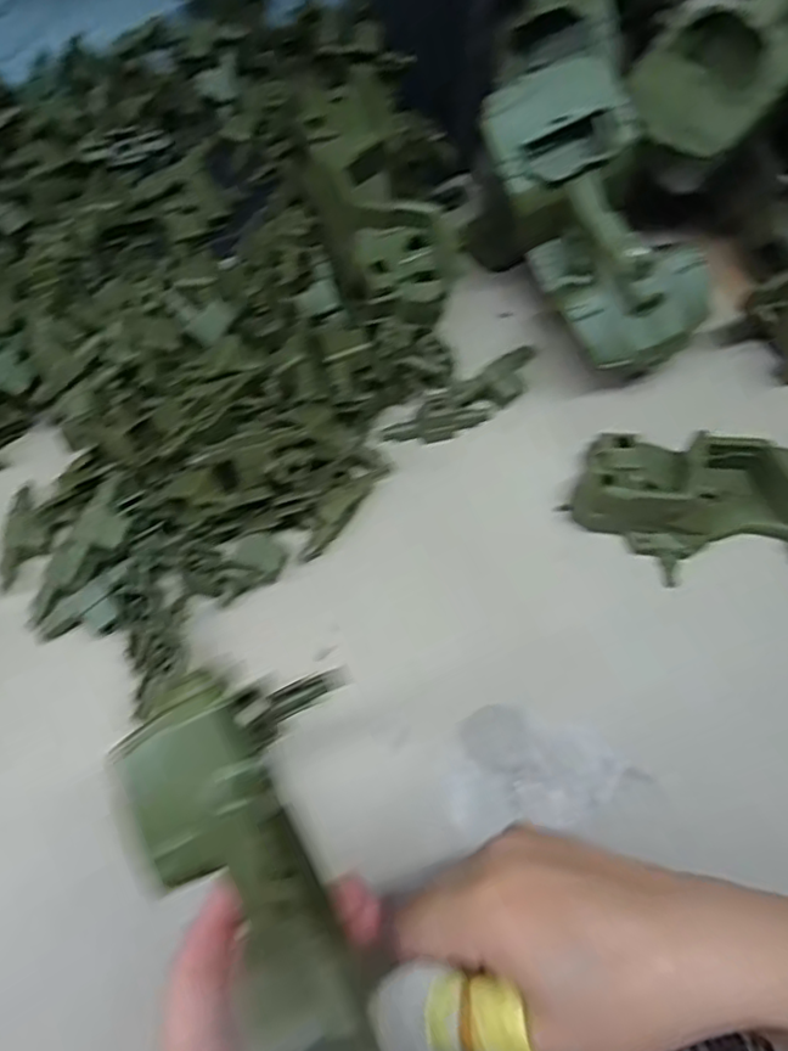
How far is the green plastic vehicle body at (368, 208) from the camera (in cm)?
45.4
